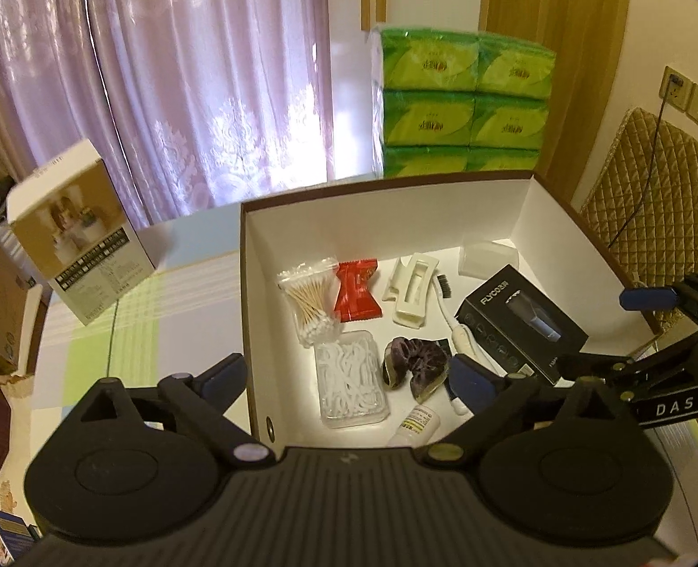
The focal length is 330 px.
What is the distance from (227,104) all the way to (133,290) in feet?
3.096

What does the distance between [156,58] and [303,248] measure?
1.040 meters

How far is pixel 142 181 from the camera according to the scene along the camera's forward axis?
3.423 feet

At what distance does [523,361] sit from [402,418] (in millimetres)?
125

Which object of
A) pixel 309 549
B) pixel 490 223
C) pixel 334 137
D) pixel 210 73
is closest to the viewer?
pixel 309 549

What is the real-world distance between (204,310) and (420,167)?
35.0cm

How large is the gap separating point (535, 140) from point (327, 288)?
0.396m

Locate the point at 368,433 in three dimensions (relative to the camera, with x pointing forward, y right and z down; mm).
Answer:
(274, 17, 134)

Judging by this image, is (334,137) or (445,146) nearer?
(445,146)

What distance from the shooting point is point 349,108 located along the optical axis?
116.7 centimetres

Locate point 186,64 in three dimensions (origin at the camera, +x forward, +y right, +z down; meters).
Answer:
(0.861, -0.566, -0.755)

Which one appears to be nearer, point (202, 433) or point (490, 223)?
point (202, 433)

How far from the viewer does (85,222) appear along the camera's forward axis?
27.4 cm

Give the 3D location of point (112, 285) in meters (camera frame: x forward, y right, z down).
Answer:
(0.344, -0.301, 0.004)

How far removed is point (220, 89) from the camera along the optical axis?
0.977m

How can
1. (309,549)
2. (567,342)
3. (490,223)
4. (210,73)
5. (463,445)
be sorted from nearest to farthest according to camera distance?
(309,549) → (463,445) → (567,342) → (490,223) → (210,73)

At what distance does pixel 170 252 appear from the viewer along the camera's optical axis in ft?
1.378

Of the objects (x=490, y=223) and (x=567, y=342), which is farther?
(x=490, y=223)

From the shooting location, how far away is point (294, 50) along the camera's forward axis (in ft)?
3.113

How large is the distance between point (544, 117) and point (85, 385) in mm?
725

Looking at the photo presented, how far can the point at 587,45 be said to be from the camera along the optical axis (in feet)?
1.416

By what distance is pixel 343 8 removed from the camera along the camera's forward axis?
0.779 m

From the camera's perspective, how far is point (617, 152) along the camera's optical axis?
0.570 metres
